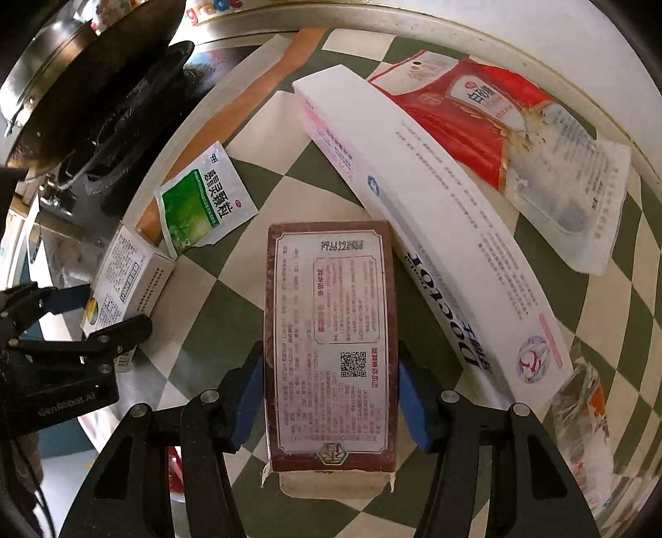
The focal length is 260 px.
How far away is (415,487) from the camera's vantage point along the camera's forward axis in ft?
0.37

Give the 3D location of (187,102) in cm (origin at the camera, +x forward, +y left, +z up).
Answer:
(19.7, 16.0, 19.8)

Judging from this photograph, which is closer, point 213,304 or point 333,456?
point 333,456

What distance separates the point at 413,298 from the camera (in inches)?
5.42

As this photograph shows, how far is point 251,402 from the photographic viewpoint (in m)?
0.08

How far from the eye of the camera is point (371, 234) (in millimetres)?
114

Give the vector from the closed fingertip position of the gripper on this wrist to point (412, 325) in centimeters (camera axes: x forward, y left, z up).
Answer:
(0.6, -4.4, 1.2)

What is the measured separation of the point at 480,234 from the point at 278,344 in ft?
0.32

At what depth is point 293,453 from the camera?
0.298ft

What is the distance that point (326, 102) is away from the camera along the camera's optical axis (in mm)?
120

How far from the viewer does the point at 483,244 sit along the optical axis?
0.307 ft

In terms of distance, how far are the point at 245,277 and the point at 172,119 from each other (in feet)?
0.67

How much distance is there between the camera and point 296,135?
174 mm

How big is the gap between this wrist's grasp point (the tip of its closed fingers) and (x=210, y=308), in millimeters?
87

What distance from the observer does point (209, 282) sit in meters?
0.16

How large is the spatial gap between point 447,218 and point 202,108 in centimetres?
26.2

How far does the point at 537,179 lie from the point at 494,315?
131 mm

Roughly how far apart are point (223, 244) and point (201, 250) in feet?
0.06

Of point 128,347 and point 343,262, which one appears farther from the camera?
point 128,347

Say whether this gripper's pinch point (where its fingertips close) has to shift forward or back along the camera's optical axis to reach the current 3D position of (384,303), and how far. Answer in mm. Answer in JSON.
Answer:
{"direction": "back", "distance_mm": 23}

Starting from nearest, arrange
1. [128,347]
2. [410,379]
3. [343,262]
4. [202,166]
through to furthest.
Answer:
[410,379]
[343,262]
[128,347]
[202,166]

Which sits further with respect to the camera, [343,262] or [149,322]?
[149,322]

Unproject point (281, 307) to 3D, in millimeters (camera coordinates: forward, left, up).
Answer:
(107, 21, -11)

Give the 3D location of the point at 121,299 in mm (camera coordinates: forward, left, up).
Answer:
(144, 159, -14)

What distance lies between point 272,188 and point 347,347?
0.12 metres

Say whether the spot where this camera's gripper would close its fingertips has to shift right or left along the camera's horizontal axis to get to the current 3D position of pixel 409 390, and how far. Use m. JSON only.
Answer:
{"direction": "right", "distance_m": 0.028}

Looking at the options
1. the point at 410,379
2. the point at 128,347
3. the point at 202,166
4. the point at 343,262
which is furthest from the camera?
the point at 202,166
